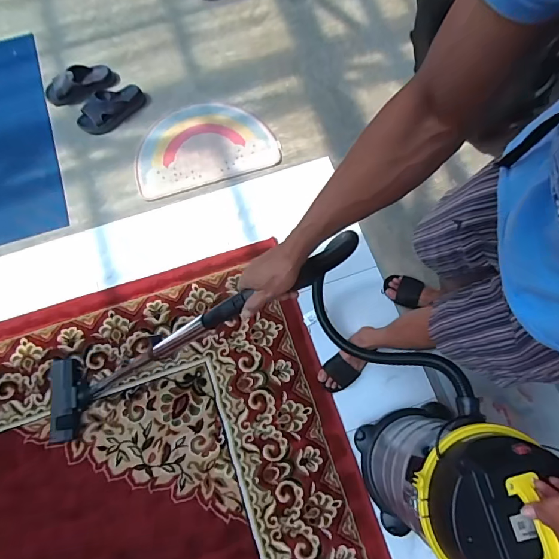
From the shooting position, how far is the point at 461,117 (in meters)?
0.40

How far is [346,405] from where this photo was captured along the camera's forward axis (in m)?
1.19

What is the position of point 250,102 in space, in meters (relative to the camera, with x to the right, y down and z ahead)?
(-0.113, -0.690, 1.473)

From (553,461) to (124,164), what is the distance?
1468 mm

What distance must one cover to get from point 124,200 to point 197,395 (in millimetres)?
735

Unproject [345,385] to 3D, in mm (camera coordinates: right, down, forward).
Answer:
(211, 337, 1209)

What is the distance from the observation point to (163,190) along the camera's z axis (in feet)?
4.46

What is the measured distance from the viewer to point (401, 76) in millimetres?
1521

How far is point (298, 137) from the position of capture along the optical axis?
1446 mm

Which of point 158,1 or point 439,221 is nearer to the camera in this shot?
point 439,221

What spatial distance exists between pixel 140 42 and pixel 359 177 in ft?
4.69

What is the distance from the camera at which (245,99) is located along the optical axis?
4.834 ft

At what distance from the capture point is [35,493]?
109.8cm

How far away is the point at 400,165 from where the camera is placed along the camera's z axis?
1.469ft

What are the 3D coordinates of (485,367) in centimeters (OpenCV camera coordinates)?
(41.2, 17.6, 75.7)

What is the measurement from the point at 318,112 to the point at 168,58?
2.033 ft

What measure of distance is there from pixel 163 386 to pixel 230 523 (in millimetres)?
445

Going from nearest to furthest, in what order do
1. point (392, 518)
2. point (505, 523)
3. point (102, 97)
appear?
point (505, 523) < point (392, 518) < point (102, 97)

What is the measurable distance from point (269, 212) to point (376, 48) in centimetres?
82.8

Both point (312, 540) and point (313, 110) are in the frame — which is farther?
point (313, 110)

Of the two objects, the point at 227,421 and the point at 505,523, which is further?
the point at 227,421

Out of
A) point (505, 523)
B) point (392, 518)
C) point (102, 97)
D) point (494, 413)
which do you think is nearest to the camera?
point (505, 523)

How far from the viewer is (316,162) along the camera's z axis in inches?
55.77
